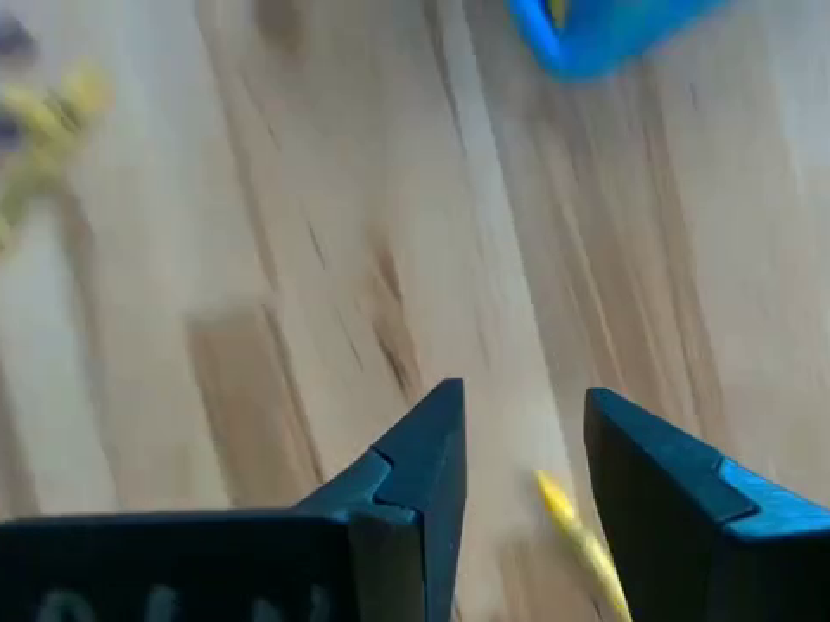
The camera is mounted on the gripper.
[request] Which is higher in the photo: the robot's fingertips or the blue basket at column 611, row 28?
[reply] In the photo, the blue basket at column 611, row 28 appears higher than the robot's fingertips.
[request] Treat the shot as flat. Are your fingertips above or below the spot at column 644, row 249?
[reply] The fingertips appear below the spot at column 644, row 249 in the shot.
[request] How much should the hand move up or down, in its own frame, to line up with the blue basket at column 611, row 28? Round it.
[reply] The gripper should go 0.07 m up.
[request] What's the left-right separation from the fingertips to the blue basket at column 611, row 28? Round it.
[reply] It's 0.02 m right.
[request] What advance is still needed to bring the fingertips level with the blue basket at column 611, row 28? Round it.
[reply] 0.04 m more.
